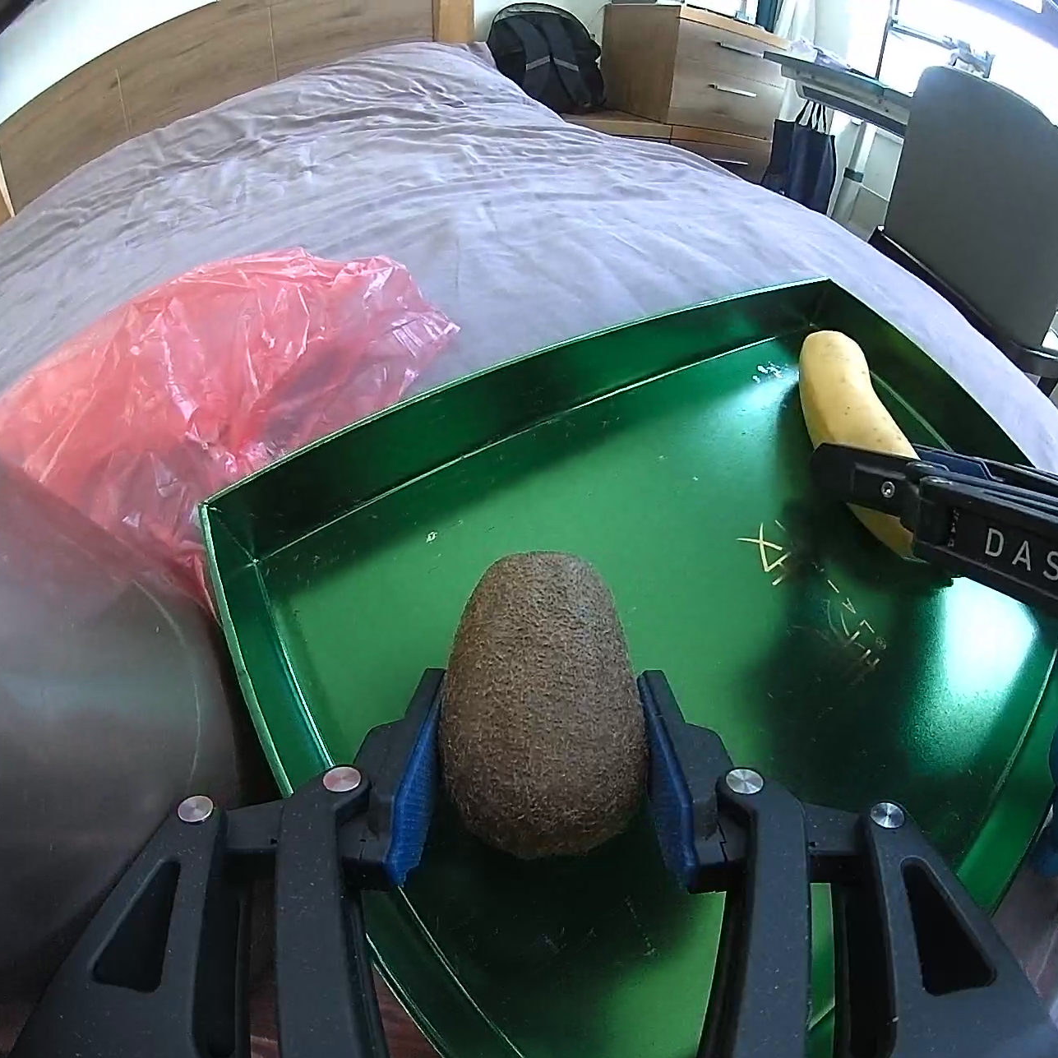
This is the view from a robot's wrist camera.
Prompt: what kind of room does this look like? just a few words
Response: a bedroom

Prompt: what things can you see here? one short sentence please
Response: there's a kiwi, a banana, a green tray, a red plastic bag, two grippers, a bed, a backpack, drawers, a desk and a chair.

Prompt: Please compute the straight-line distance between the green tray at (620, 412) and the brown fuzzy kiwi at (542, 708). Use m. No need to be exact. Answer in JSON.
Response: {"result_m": 0.12}

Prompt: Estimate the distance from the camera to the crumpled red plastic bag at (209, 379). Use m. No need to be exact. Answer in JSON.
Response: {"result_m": 0.13}

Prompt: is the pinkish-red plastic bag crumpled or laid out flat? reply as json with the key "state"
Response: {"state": "crumpled"}

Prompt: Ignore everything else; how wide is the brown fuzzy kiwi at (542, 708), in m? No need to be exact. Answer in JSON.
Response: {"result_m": 0.04}

